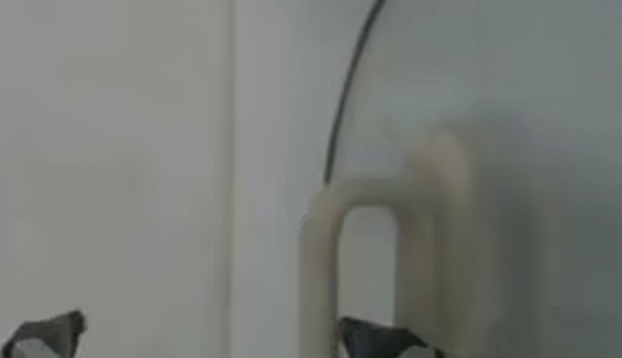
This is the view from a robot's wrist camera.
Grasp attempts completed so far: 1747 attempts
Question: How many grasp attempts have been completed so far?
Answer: 1747 grasp attempts have been completed so far.

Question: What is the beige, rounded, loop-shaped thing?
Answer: A handle

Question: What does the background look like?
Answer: Plain, pale whitish-grey surfaces

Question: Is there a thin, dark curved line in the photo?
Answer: Yes, a thin dark line curves down from the top.

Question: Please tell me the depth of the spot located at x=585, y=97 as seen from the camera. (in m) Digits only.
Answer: 0.202

